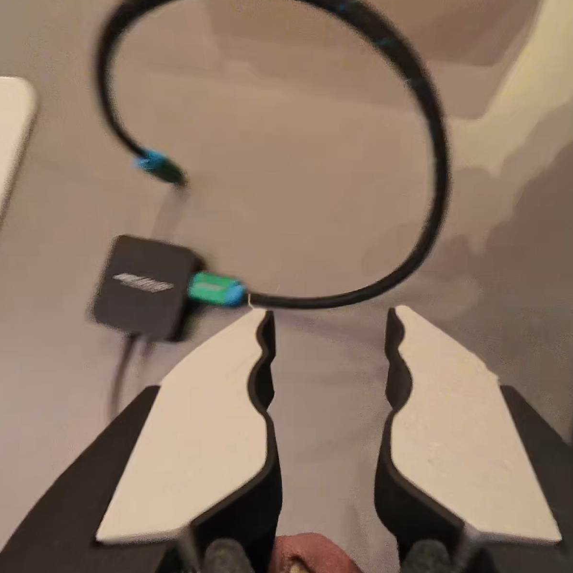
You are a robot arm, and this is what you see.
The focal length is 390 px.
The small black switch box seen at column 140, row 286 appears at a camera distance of 25.8 cm.
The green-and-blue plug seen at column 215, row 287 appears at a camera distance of 24.4 cm.
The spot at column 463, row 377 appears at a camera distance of 8.7 cm.
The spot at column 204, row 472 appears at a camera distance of 6.9 cm.
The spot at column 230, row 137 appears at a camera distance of 28.9 cm.
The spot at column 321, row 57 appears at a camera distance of 28.5 cm.
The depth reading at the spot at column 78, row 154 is 32.8 cm.
